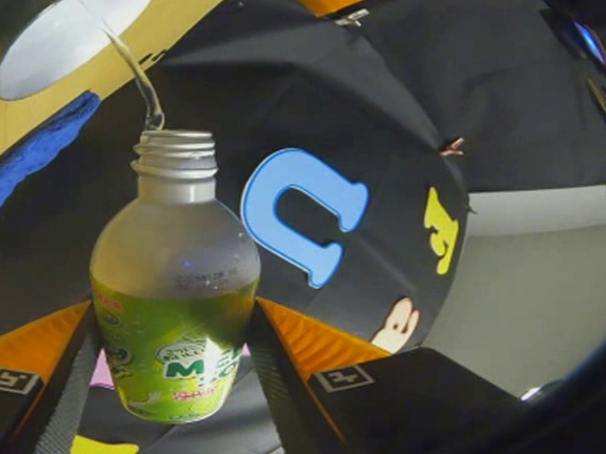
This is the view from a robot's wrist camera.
Input: Can you tell how far pixel (x=336, y=126) is from the camera?
Output: 876 millimeters
Input: Can you tell how far pixel (x=181, y=261) is from the camera?
Output: 102 millimeters
Input: Can you tell how far pixel (x=172, y=406) is from the camera?
Output: 119 millimeters
